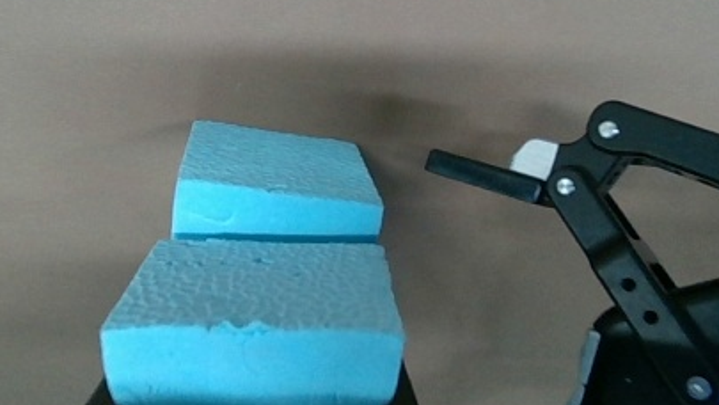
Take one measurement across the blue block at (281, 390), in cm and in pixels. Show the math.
Physical span ≈ 5.2 cm
Opposite edges: (110, 390), (395, 390)
Apparent span = 395 - 110 = 285 px
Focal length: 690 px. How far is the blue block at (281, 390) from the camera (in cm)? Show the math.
Distance from the camera = focal length × physical span / apparent span = 690 × 5.2 / 285 = 12.6 cm
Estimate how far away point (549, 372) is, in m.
0.289
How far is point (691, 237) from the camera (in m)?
0.278
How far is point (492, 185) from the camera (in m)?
0.202
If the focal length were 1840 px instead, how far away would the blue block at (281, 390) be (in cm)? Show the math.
Distance from the camera = focal length × physical span / apparent span = 1840 × 5.2 / 285 = 33.6 cm
